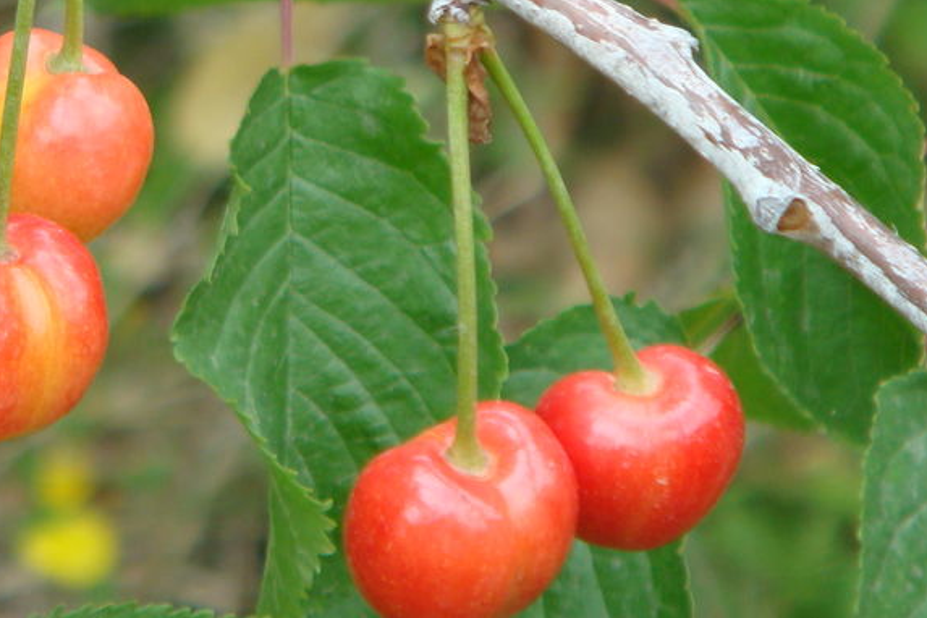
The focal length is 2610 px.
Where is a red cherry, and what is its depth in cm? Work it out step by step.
Pixel: (461, 526)
Endpoints: (364, 597), (560, 450)
Size in pixels = √((560 − 364)² + (597 − 450)²) = 245 px
Physical size ≈ 2.1 cm
Depth = focal length × physical size ÷ size in pixels = 2610 × 2.1 ÷ 245 = 22.4 cm
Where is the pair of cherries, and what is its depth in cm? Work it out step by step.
Pixel: (539, 491)
Endpoints: (353, 578), (738, 400)
Size in pixels = √((738 − 353)² + (578 − 400)²) = 424 px
Physical size ≈ 3.6 cm
Depth = focal length × physical size ÷ size in pixels = 2610 × 3.6 ÷ 424 = 22.2 cm
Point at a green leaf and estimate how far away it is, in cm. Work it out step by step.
Pixel: (334, 283)
Endpoints: (290, 604), (347, 62)
Size in pixels = √((347 − 290)² + (604 − 62)²) = 545 px
Physical size ≈ 5.0 cm
Depth = focal length × physical size ÷ size in pixels = 2610 × 5.0 ÷ 545 = 23.9 cm
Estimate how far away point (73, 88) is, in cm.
22.5
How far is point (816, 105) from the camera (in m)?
0.252
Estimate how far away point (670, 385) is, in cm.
22.8
